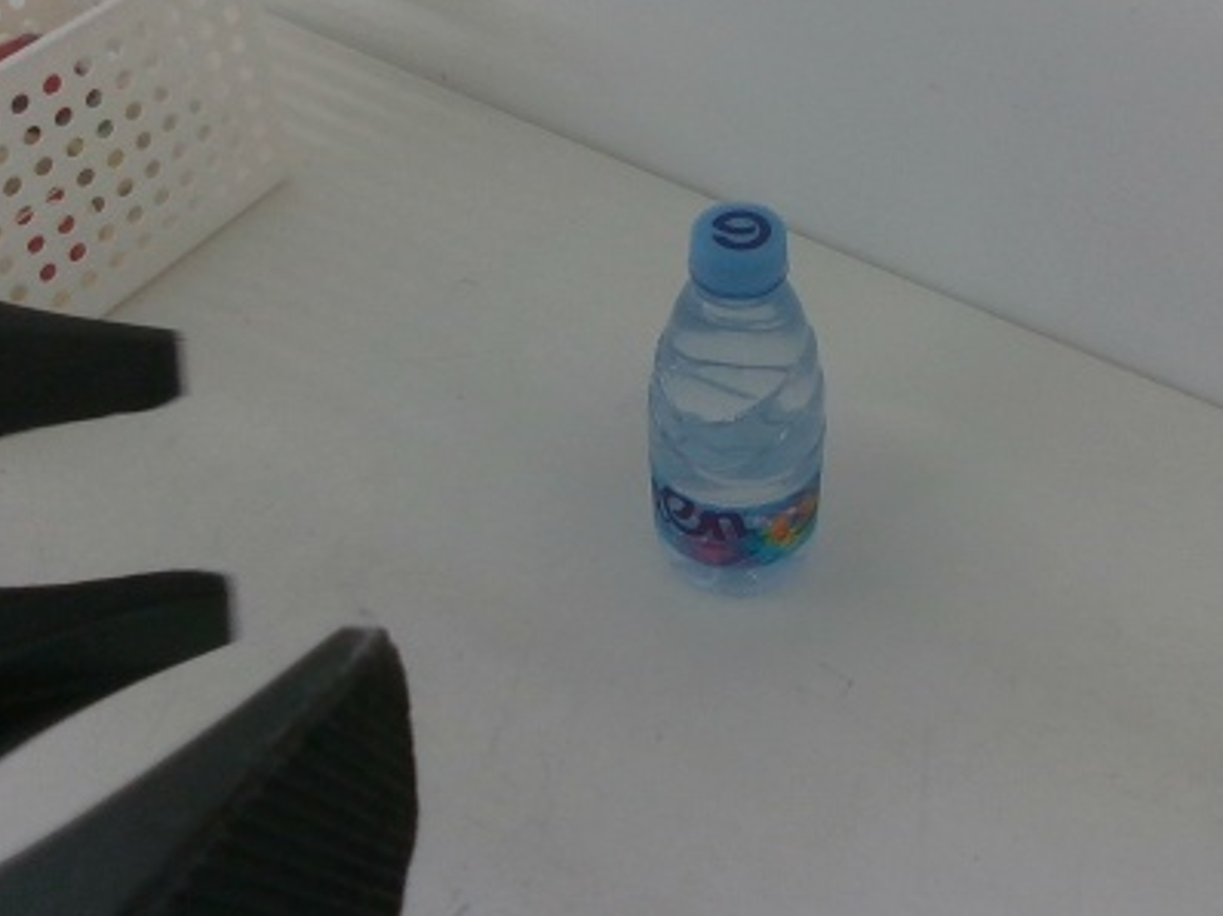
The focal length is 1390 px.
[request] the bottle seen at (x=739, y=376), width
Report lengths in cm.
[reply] 6.1 centimeters
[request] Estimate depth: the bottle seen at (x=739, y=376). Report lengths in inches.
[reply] 18.3 inches
